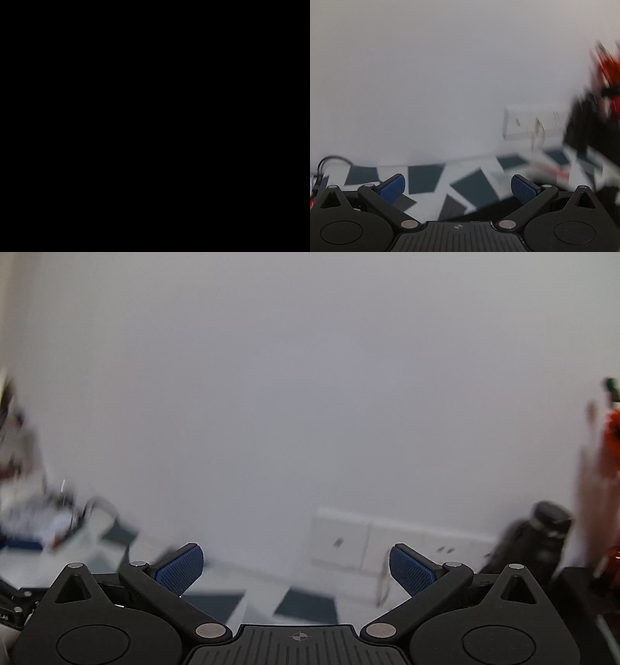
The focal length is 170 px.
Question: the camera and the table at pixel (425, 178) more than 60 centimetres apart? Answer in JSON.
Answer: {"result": false}

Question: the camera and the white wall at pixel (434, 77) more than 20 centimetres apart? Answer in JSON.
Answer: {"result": true}

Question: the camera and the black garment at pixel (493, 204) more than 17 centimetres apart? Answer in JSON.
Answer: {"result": true}

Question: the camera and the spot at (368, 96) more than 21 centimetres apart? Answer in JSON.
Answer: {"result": true}

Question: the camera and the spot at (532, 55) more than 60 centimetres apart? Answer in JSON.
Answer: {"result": false}

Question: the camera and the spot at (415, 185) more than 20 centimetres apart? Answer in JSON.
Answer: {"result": true}

